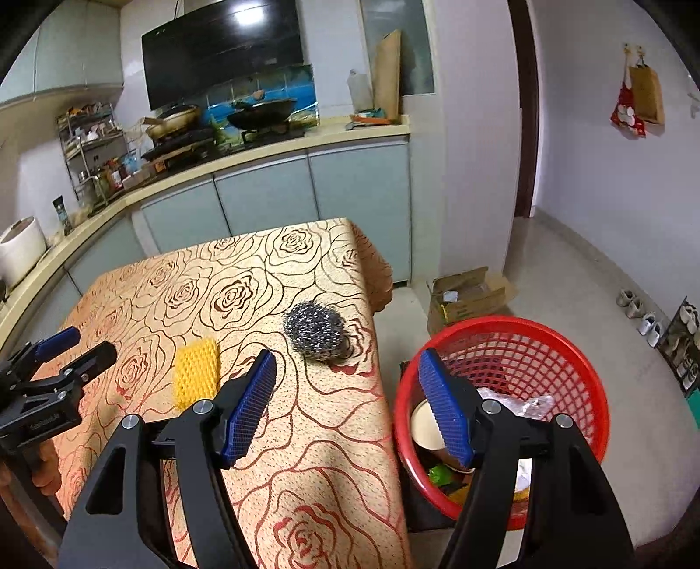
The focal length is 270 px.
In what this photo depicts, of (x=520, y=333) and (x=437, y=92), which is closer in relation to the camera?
(x=520, y=333)

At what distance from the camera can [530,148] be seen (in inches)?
60.00

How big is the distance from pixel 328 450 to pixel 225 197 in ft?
3.219

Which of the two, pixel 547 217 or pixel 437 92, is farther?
pixel 547 217

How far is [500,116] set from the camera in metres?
0.622

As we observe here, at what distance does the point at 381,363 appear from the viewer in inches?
40.84

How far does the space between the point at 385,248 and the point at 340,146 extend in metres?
0.491

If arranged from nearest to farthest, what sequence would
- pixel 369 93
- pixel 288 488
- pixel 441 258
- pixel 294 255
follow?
pixel 288 488 → pixel 294 255 → pixel 441 258 → pixel 369 93

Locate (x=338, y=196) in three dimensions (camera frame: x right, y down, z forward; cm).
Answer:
(-3.6, -34.9, 99.7)

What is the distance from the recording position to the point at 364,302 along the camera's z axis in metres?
0.288

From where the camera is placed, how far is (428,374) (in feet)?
0.348

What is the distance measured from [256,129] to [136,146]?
31.61 inches

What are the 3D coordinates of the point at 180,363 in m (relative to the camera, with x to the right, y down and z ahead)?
(-0.169, 0.076, 0.227)

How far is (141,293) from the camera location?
36.7 cm

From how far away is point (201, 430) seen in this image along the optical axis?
0.063 m

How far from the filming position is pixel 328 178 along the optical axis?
0.948 m

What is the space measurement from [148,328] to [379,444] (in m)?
0.327

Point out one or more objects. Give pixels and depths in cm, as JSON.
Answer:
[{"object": "basket", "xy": [568, 350], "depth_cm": 19.9}, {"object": "scourer", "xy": [313, 331], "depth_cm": 21.2}]
